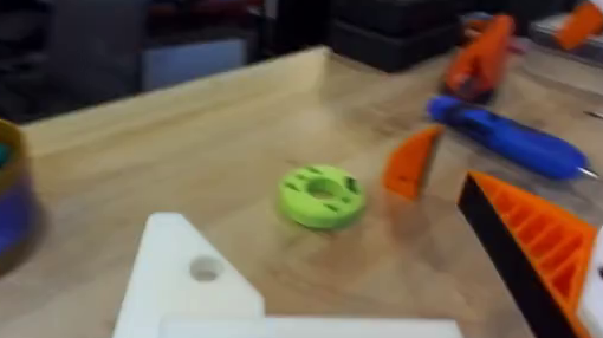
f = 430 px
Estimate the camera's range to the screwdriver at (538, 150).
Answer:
50.1 cm
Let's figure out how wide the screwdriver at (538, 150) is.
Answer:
4.4 cm
